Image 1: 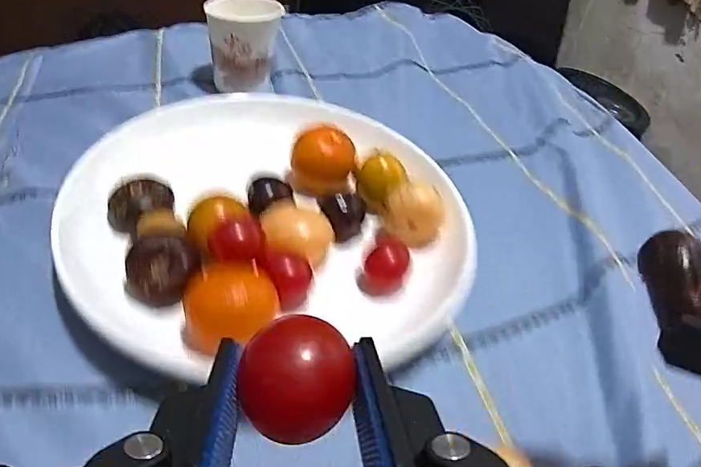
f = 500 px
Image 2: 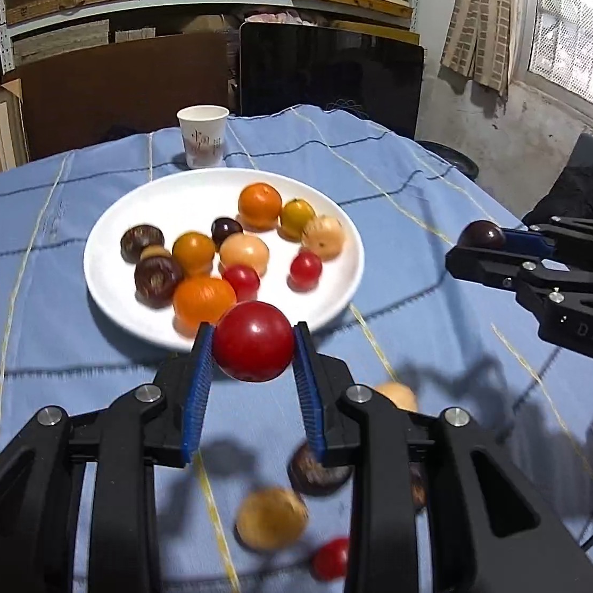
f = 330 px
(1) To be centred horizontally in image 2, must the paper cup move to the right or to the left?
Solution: right
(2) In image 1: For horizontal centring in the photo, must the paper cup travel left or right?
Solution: right
